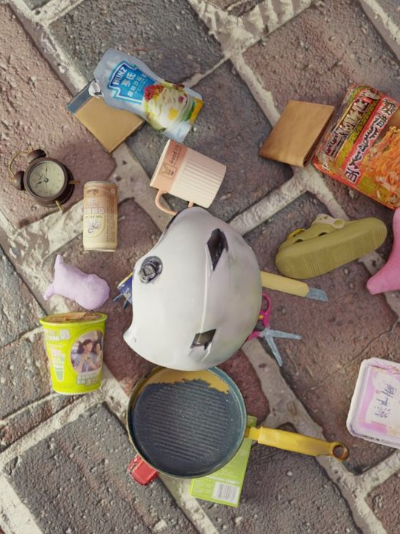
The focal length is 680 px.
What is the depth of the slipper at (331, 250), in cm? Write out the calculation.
Edges: (278, 270), (383, 222)
Physical span across the view ≈ 19.7 cm
Span in the image = √((383 - 278)² + (270 - 222)²) = 115 px
Distance = focal length · physical span / span in the image = 680 · 19.7 / 115 = 116.5 cm
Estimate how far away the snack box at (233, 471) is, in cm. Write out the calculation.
Edges: (249, 414), (228, 505)
Physical span across the view ≈ 16.0 cm
Span in the image = √((249 - 228)² + (505 - 414)²) = 93 px
Distance = focal length · physical span / span in the image = 680 · 16.0 / 93 = 117.0 cm
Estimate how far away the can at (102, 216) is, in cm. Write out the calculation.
Edges: (100, 181), (100, 251)
Physical span across the view ≈ 12.0 cm
Span in the image = 251 - 181 = 70 px
Distance = focal length · physical span / span in the image = 680 · 12.0 / 70 = 116.6 cm
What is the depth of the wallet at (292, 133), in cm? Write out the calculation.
Edges: (311, 102), (280, 162)
Physical span across the view ≈ 11.4 cm
Span in the image = √((311 - 280)² + (162 - 102)²) = 68 px
Distance = focal length · physical span / span in the image = 680 · 11.4 / 68 = 114.0 cm
